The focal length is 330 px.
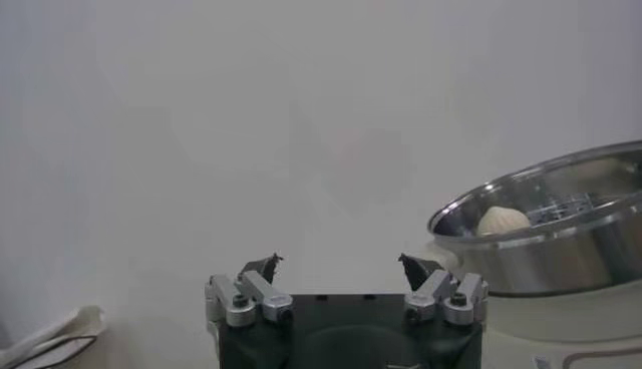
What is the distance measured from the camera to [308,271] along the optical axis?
2.352ft

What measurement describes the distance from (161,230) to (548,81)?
0.930m

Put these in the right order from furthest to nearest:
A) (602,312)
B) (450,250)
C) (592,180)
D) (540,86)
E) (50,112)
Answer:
(540,86) → (50,112) → (592,180) → (450,250) → (602,312)

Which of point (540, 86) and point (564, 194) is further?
point (540, 86)

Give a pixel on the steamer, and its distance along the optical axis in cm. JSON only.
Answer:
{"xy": [562, 256], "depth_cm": 31.3}

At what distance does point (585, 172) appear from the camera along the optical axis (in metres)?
0.486

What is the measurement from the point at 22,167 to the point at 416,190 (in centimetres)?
81.4

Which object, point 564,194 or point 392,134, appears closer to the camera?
point 564,194

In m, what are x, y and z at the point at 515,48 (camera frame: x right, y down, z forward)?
(0.444, -0.316, 0.753)

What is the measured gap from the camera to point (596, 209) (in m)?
0.297

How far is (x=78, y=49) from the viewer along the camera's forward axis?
65.0cm

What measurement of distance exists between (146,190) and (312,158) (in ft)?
1.143

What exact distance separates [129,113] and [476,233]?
2.260ft

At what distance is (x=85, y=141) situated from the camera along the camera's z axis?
66.1cm

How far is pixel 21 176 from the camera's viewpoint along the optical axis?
653 millimetres

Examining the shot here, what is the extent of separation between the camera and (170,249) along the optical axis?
68.7 cm

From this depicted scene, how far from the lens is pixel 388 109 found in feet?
2.368

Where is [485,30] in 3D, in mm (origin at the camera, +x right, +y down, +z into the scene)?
(369, -353, 744)
